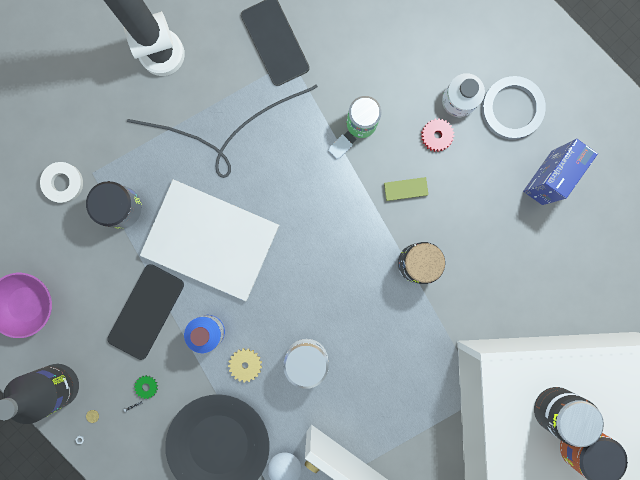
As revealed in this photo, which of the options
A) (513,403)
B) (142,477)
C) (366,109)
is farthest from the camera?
(142,477)

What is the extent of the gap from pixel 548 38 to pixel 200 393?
86.5 centimetres

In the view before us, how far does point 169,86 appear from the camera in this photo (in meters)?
1.797

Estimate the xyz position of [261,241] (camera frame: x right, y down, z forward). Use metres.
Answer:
(-0.100, 0.003, 1.768)

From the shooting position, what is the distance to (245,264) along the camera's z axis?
176.7 cm

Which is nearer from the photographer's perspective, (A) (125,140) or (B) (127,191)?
(B) (127,191)

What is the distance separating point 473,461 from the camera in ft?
5.803

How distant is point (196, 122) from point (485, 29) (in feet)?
1.738

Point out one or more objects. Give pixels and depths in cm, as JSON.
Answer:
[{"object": "box", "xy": [560, 172], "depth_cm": 161.6}, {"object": "bottle", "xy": [39, 394], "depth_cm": 157.5}]

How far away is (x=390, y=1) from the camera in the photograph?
1801mm

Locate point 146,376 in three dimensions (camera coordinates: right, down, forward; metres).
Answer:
(-0.299, 0.235, 1.777)

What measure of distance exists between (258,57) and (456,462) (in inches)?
30.79

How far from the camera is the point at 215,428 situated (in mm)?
1777

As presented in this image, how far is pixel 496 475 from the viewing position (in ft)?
4.990

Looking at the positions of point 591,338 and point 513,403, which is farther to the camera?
point 591,338

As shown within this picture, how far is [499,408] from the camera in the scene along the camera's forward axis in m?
1.523

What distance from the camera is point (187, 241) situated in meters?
1.767

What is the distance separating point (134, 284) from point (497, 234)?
25.04 inches
